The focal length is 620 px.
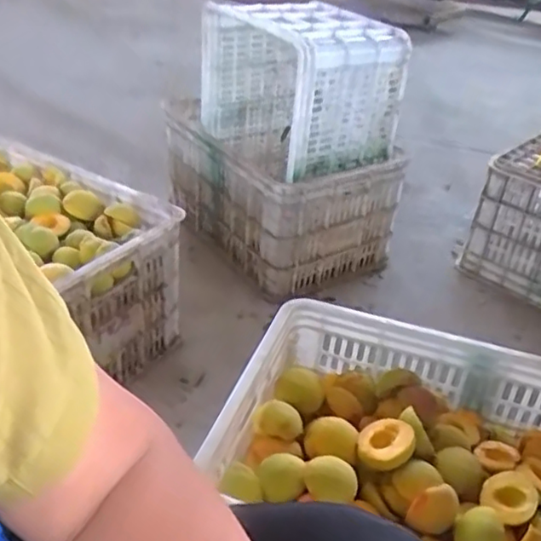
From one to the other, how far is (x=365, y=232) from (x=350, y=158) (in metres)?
0.179

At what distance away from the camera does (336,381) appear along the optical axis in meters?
0.838

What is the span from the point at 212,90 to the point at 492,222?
71.8 centimetres

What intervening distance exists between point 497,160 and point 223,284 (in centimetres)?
69.1

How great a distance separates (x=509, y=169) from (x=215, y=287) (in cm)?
70.7

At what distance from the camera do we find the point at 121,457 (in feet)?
1.081

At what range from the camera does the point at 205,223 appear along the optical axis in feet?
4.966

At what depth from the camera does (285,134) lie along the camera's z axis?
1636 millimetres

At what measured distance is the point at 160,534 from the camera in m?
0.308

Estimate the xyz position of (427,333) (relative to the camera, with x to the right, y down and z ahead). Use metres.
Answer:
(0.211, 0.085, 0.833)

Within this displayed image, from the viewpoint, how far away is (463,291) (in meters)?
1.407

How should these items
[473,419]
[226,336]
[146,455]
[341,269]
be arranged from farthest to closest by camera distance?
[341,269] > [226,336] > [473,419] > [146,455]

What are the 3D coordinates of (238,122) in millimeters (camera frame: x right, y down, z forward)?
(-81, -369, 1543)

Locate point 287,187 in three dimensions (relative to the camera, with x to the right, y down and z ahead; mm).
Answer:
(33, -161, 1203)

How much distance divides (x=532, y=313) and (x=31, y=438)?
1293mm

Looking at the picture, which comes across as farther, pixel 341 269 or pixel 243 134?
pixel 243 134

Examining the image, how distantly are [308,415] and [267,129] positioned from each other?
988 mm

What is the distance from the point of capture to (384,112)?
1.299m

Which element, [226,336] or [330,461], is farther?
[226,336]

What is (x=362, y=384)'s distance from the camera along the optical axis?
0.853 metres

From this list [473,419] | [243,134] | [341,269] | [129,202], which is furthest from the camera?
[243,134]

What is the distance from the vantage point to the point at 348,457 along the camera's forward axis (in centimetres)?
71.2
